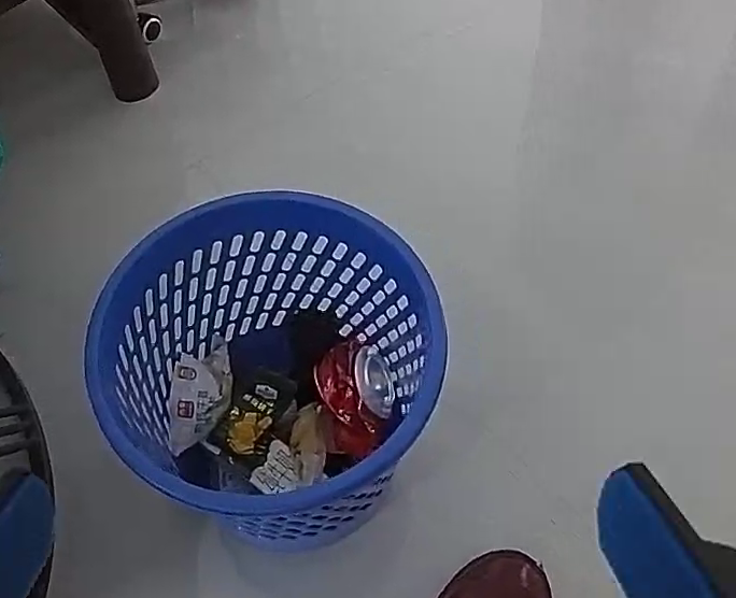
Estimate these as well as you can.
| distant one of point x=19, y=67, point x=508, y=396 | Point x=19, y=67 |
| pixel of the red can | x=355, y=387 |
| estimated depth of point x=238, y=129 | 91.7 cm |
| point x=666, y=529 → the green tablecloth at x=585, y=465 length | No green tablecloth in view |
